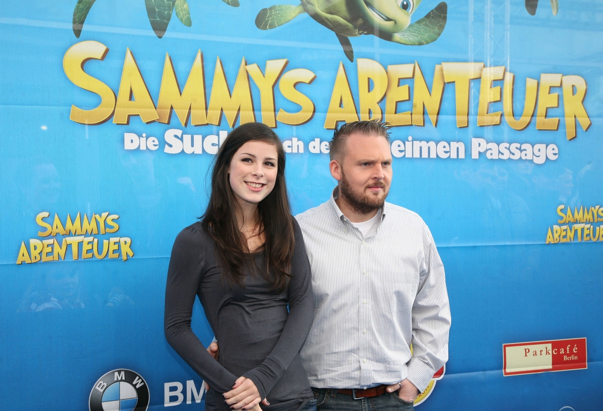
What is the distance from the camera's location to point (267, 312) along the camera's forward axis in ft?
4.38

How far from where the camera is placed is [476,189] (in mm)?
2350

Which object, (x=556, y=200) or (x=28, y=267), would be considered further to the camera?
(x=556, y=200)

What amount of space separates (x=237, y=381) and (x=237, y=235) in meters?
0.38

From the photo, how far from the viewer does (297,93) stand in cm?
213

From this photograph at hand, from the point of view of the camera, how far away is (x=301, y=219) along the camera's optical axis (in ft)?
5.33

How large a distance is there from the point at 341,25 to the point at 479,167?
940mm

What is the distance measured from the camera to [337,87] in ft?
7.13

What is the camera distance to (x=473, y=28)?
7.62 ft

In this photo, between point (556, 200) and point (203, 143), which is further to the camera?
point (556, 200)

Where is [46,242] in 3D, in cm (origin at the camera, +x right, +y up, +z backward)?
(-99, -14, -189)

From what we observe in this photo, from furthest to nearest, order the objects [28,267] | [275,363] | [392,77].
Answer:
[392,77]
[28,267]
[275,363]

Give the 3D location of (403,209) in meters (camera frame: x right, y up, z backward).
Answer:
(0.35, -0.01, -1.66)

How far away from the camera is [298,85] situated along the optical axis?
2131mm

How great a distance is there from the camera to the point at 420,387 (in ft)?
5.05

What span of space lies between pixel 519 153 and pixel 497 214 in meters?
0.32

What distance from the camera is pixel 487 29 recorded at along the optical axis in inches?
92.4

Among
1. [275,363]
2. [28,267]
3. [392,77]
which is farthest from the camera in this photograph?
[392,77]

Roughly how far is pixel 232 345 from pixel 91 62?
128 centimetres

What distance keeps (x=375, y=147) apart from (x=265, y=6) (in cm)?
96

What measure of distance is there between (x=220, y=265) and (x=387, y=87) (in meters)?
1.33

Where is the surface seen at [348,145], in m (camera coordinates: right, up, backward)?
(0.15, 0.19, -1.56)
